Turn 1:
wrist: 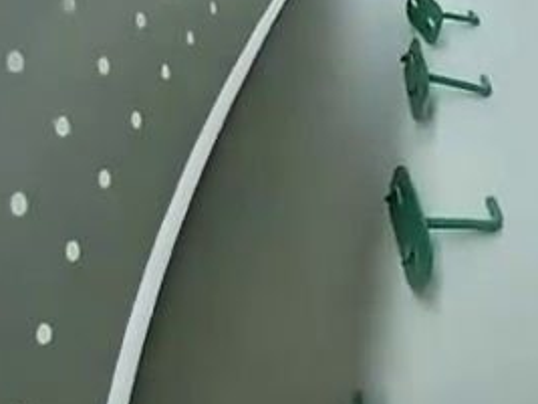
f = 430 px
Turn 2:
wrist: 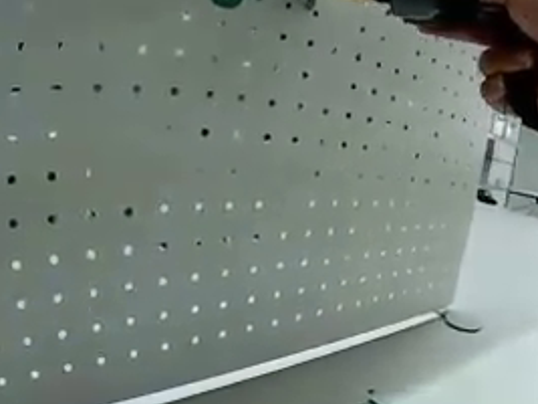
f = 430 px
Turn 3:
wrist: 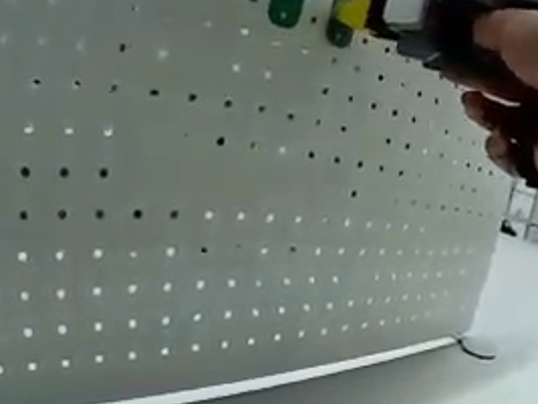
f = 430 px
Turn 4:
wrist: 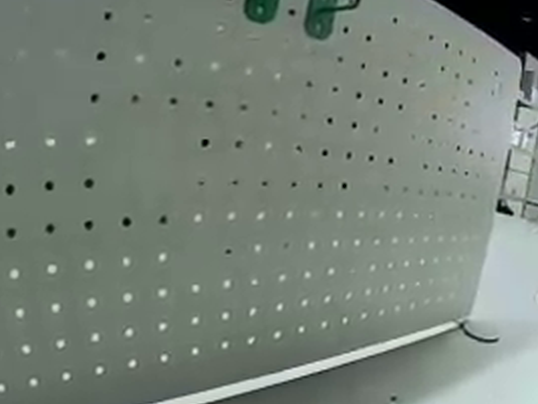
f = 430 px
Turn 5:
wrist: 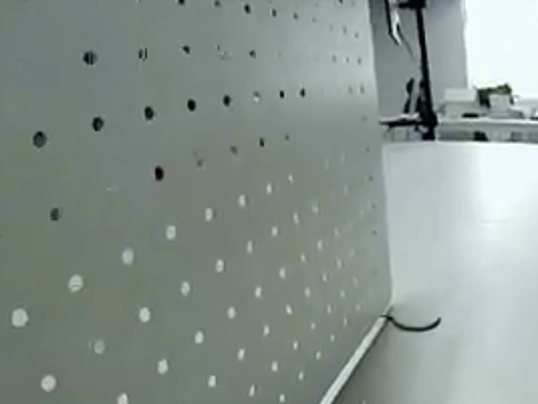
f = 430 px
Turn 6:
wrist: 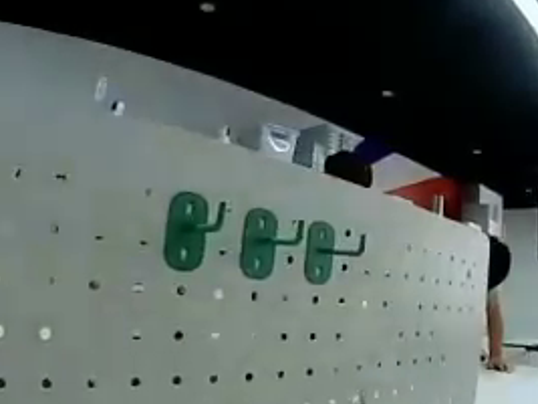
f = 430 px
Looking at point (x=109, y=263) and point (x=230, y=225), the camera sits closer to point (x=109, y=263).
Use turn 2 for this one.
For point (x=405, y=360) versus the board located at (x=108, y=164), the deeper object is point (x=405, y=360).
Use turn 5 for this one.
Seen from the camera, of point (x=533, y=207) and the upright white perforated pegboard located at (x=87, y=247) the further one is point (x=533, y=207).
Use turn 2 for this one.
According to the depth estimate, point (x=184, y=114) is 280mm from the camera.
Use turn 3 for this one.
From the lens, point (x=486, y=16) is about 189mm away.
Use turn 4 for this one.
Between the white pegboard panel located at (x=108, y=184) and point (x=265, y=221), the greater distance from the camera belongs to point (x=265, y=221).
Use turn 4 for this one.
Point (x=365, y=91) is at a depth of 349mm.
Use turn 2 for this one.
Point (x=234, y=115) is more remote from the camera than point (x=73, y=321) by 39mm.
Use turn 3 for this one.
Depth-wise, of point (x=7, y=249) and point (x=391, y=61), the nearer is point (x=7, y=249).
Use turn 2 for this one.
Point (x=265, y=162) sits 323mm from the camera.
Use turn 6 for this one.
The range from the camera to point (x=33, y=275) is 191mm.
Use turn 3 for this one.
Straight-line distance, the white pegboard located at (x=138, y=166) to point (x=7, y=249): 100mm.
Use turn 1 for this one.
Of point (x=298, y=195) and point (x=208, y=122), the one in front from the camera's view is point (x=298, y=195).
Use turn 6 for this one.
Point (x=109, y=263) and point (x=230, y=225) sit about 78mm from each other.
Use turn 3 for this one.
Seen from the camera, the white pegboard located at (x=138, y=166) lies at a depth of 268mm.
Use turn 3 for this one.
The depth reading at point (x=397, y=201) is 391mm.
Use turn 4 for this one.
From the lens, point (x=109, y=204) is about 262mm away.
